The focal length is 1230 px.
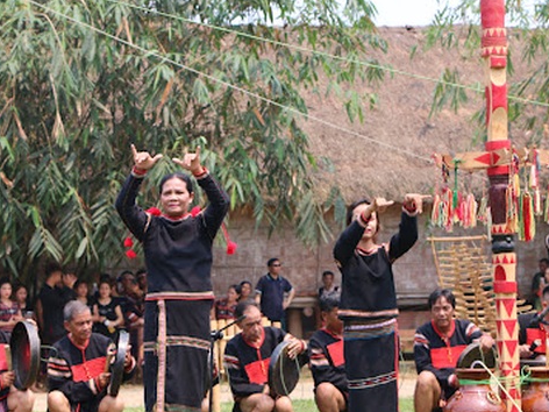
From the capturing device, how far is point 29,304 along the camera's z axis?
17.0m

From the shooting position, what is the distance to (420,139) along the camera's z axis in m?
21.3

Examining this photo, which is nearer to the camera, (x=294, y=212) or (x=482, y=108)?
(x=294, y=212)

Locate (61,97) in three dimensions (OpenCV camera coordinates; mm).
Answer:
(-2598, -1324, 15018)

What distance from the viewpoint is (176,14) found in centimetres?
1557

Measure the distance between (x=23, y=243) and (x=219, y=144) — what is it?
2.88 m

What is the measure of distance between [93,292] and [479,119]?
6.71 m

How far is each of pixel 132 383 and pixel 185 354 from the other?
939cm

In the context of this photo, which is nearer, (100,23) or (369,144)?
(100,23)

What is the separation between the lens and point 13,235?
1499 centimetres

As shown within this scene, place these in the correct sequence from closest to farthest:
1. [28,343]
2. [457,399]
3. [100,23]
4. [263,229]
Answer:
[457,399], [28,343], [100,23], [263,229]

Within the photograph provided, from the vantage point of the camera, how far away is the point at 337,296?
1008 centimetres

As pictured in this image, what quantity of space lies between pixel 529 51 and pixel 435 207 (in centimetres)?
1277

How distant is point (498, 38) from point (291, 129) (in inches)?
346

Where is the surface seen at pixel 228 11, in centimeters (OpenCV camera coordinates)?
(-60, -253, 1601)

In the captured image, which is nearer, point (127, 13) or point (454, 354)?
point (454, 354)

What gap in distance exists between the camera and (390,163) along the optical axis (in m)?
20.5

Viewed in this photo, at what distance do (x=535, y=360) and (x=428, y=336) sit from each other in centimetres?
87

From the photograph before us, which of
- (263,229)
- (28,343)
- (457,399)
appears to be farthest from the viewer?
(263,229)

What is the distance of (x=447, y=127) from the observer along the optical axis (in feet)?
71.0

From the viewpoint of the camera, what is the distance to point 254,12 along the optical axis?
16.2m

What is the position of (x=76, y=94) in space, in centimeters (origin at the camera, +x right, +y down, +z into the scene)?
(-236, -132, 1468)

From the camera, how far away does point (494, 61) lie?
288 inches
